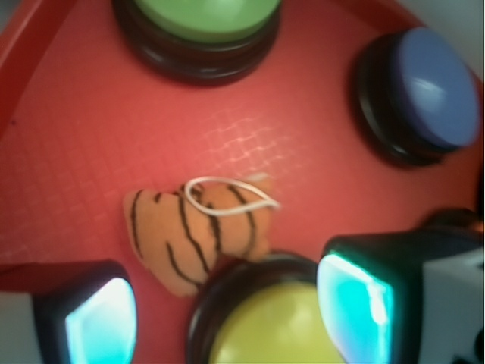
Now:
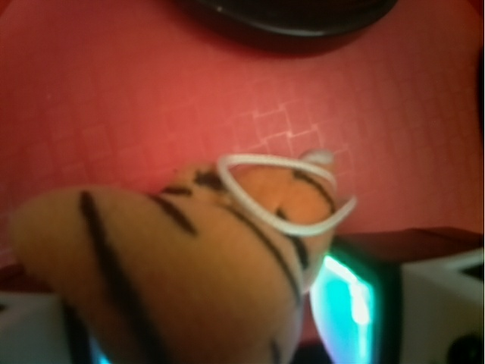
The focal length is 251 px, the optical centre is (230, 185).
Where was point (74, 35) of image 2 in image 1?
[89, 84]
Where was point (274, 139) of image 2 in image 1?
[212, 133]
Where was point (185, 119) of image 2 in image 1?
[160, 127]
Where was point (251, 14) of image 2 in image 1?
[190, 67]
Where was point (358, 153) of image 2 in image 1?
[263, 137]
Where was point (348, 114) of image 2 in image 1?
[254, 115]
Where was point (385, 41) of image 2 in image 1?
[274, 68]
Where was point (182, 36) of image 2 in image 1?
[153, 80]
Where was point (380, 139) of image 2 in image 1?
[275, 127]
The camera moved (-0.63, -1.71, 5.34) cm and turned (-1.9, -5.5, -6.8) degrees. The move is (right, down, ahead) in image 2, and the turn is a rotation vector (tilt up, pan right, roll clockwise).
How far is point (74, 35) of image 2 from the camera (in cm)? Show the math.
Match in image 1: (89, 84)
Lens distortion: too large to triangulate
Depth by eye ≈ 6.5 cm
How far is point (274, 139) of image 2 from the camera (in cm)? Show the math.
Match in image 1: (212, 133)
Lens distortion: small
Corrected for the turn = (212, 133) rotated by (1.9, 5.5, 6.8) degrees = (243, 124)
Disparity in x = 243 − 274 = -31 px
Pixels from centre = 243 − 230 = 13 px
Depth = (focal length × move right − pixels from centre × move ahead) / disparity = (251 × (-0.63) − 13 × 5.34) / (-31) = (-158.13 − 69.42) / (-31) = -227.55 / (-31) = 7.3 cm
